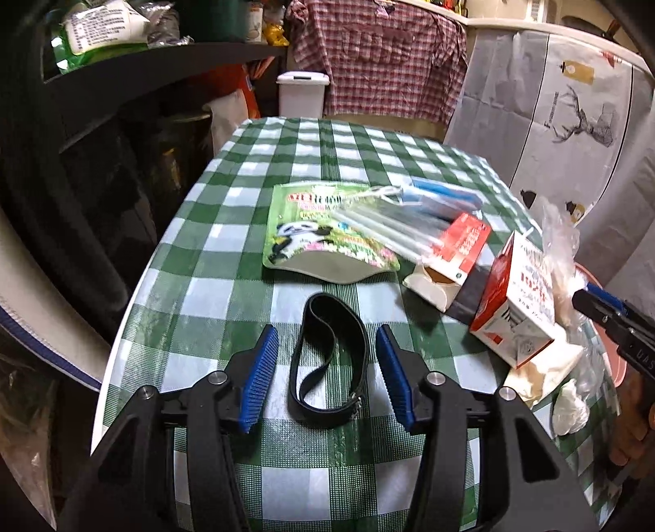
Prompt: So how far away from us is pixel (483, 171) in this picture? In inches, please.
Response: Maybe 14.6 in.

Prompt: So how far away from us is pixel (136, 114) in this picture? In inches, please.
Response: Roughly 11.0 in from the viewpoint.

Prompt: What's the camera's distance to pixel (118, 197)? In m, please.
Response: That's 0.265 m.

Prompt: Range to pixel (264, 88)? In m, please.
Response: 0.825 m, roughly.

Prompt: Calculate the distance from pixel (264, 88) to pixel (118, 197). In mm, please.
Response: Best guess: 846 mm.

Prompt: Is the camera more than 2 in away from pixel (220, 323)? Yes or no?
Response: yes

